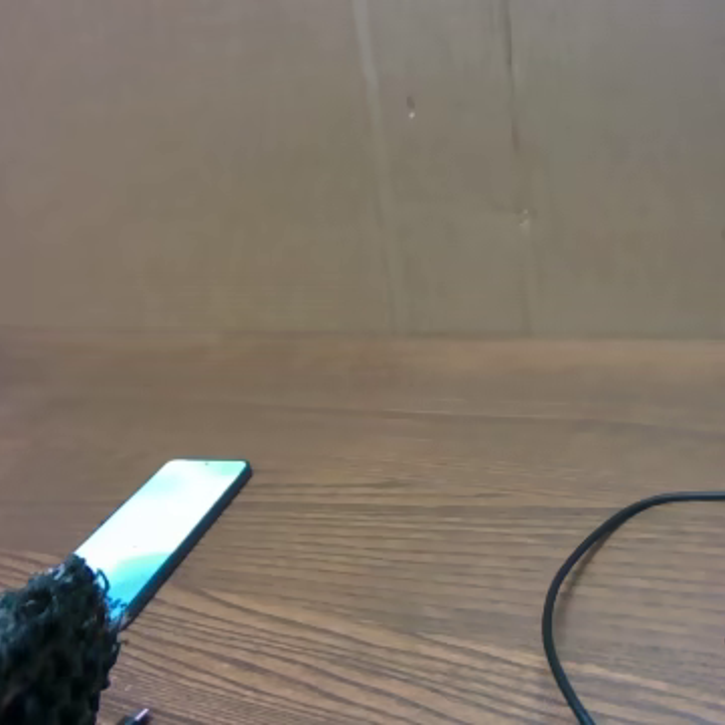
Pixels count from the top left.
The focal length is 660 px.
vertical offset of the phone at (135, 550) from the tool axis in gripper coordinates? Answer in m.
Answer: 0.209m down
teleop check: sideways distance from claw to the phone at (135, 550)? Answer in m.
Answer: 0.194m to the left
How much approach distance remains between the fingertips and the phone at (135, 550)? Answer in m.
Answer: 0.250m
